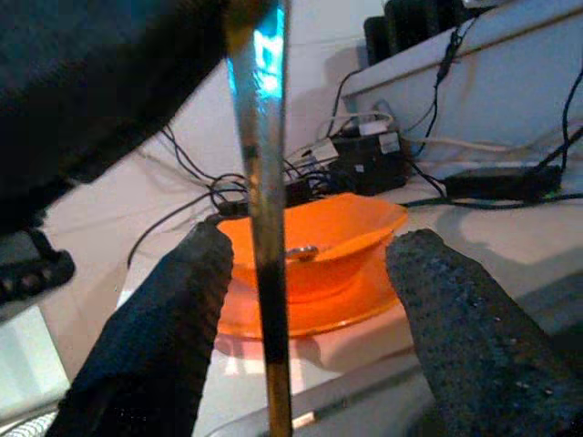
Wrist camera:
Okay, the thin metal utensil handle at (265, 228) versus the white counter at (520, 228): which one's closer to the camera?
Options: the thin metal utensil handle | the white counter
-> the thin metal utensil handle
Quick sanity check: the orange plate at (310, 314) more than 200 mm out from the camera?
Options: Yes | No
-> Yes
At what distance from the camera does the point at (282, 49) appear?
Options: 128 mm | 66 mm
-> 66 mm
What's the straight distance from the orange plate at (310, 314) over to the white counter at (520, 228)?
Options: 499 mm | 246 mm
-> 246 mm
please estimate depth for the point at (300, 351)
Options: 254 mm | 178 mm | 517 mm | 362 mm
-> 254 mm
distance from camera to the point at (539, 289)?
Options: 177 mm | 573 mm | 262 mm | 387 mm
-> 262 mm
